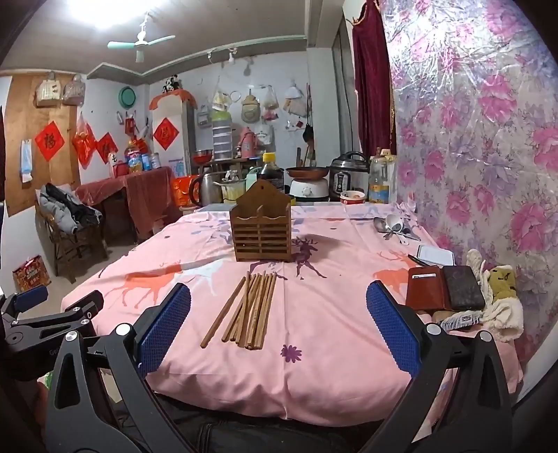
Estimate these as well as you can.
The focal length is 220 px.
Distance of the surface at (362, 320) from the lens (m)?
Roughly 0.310 m from the viewpoint.
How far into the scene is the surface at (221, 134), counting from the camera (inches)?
90.3 in, roughly.
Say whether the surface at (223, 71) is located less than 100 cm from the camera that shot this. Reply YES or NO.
NO
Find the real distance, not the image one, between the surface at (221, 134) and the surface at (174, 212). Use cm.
It comes to 106.6 cm.
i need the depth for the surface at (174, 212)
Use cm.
It's about 231.1 cm away.
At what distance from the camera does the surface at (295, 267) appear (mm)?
Close to 495 mm.
